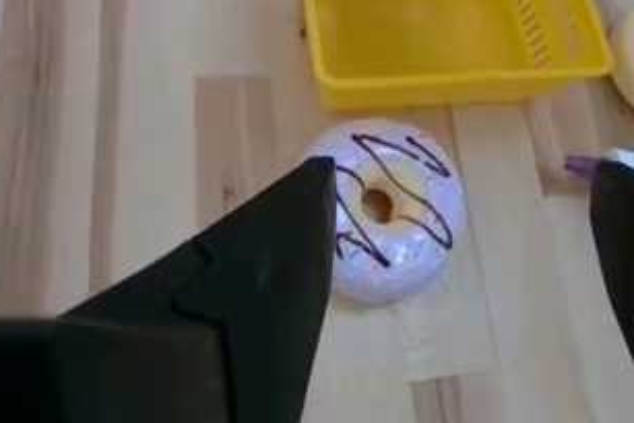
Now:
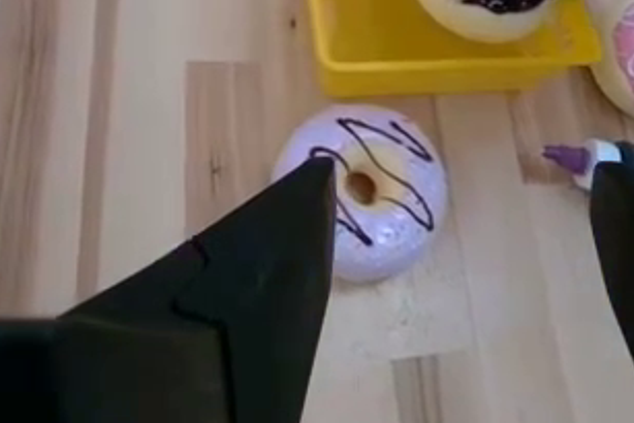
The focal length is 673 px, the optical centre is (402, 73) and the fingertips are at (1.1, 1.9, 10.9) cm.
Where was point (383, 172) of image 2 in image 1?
[400, 189]
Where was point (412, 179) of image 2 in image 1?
[430, 196]
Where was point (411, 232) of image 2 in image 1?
[430, 251]
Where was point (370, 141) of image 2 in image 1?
[386, 157]
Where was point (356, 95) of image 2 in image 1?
[367, 109]
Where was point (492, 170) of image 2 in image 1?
[511, 183]
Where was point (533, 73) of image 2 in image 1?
[549, 82]
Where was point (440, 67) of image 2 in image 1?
[446, 80]
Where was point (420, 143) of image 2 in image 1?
[437, 158]
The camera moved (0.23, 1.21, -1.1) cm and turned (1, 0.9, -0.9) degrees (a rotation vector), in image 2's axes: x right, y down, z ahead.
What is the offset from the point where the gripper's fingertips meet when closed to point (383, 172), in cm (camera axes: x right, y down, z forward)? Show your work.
Match in image 1: (400, 189)
Lens distortion: small
Corrected for the turn = (400, 189) rotated by (-1, -0.9, 0.9) degrees = (387, 201)
Parallax in y = 201 - 172 = 29 px
Pixels from centre = 201 - 73 = 128 px
Depth = (focal length * move down - pixels from centre * move ahead) / parallax = (673 * 1.21 - 128 * (-1.1)) / 29 = (814.33 - (-140.8)) / 29 = 955.13 / 29 = 32.9 cm
Right of the camera = (x - centre x) * depth / focal length = (383 - 402) * 32.9 / 673 = -0.9 cm
Down from the camera = (y - centre y) * depth / focal length = (172 - 73) * 32.9 / 673 = 4.8 cm
From the fingertips = (right, down, depth) - fingertips = (-0.9, 4.8, 32.9) - (1.1, 1.9, 10.9) = (-2.0, 2.9, 22.0) cm
Would closing now pinch that exact spot? no
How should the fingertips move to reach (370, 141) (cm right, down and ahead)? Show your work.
Match in image 1: (386, 157)
Lens distortion: small
Corrected for the turn = (386, 157) rotated by (-1, -0.9, 0.9) degrees = (374, 169)
Parallax in y = 169 - 141 = 28 px
Pixels from centre = 169 - 73 = 96 px
Depth = (focal length * move down - pixels from centre * move ahead) / parallax = (673 * 1.21 - 96 * (-1.1)) / 28 = (814.33 - (-105.6)) / 28 = 919.93 / 28 = 32.9 cm
Right of the camera = (x - centre x) * depth / focal length = (370 - 402) * 32.9 / 673 = -1.6 cm
Down from the camera = (y - centre y) * depth / focal length = (141 - 73) * 32.9 / 673 = 3.3 cm
From the fingertips = (right, down, depth) - fingertips = (-1.6, 3.3, 32.9) - (1.1, 1.9, 10.9) = (-2.7, 1.4, 22.0) cm
Would closing now pinch that exact spot? no
